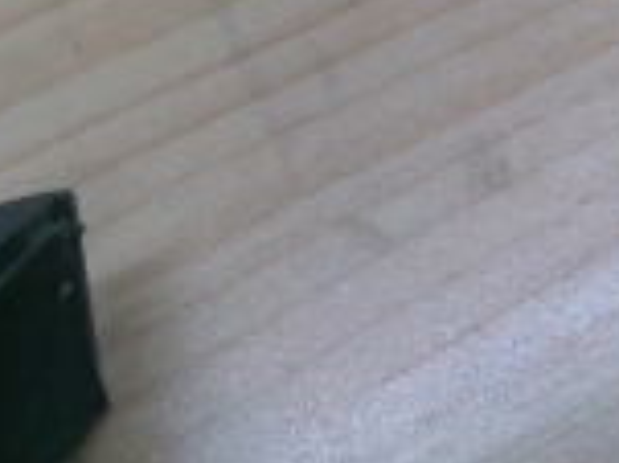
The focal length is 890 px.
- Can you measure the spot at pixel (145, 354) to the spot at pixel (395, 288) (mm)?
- 29mm
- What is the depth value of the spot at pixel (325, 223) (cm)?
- 10.7cm
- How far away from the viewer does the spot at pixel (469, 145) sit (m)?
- 0.108m
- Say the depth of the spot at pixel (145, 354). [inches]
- 4.1in
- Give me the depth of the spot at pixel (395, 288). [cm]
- 10.3cm
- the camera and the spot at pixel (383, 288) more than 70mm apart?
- yes
